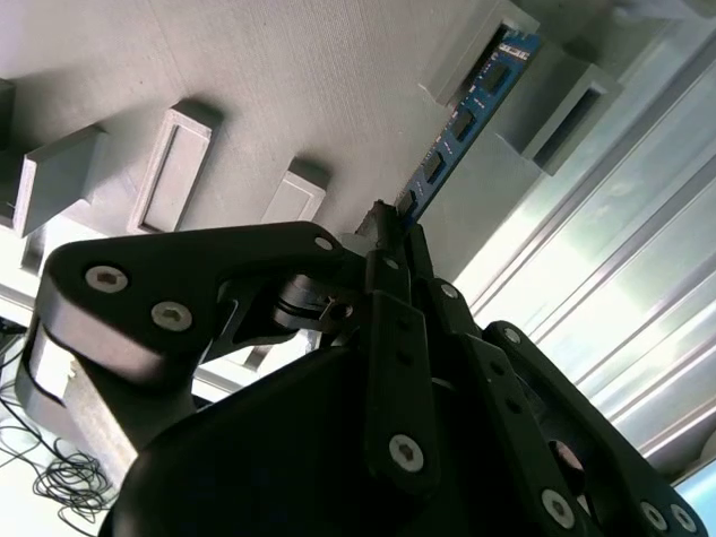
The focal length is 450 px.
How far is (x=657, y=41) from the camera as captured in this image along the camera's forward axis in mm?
158

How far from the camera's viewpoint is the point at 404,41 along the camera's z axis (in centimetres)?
15.6

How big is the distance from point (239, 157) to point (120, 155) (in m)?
0.049

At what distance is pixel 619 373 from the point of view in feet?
0.801

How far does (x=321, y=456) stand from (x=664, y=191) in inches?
7.56

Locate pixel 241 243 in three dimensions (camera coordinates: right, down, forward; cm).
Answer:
(-2.6, -0.6, 10.0)

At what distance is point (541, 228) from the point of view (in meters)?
0.199

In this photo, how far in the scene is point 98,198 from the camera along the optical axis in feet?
0.623

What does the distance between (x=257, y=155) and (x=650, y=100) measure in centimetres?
15.4

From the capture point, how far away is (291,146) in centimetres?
17.6

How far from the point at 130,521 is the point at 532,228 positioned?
18.7 centimetres

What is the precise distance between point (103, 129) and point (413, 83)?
12.1 centimetres

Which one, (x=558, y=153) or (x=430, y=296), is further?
(x=558, y=153)

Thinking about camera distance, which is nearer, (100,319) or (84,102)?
(100,319)

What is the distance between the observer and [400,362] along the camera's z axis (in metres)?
0.085

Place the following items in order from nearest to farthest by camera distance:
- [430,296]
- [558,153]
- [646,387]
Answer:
[430,296] → [558,153] → [646,387]

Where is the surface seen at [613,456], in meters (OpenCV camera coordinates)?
(0.052, 0.038, 0.090)

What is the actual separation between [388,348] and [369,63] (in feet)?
0.377

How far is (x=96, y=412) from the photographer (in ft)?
0.227

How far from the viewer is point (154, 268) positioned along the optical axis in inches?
3.26

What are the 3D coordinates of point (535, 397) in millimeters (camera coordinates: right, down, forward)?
(43, 31, 107)

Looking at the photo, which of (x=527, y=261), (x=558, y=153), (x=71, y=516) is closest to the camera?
(x=558, y=153)
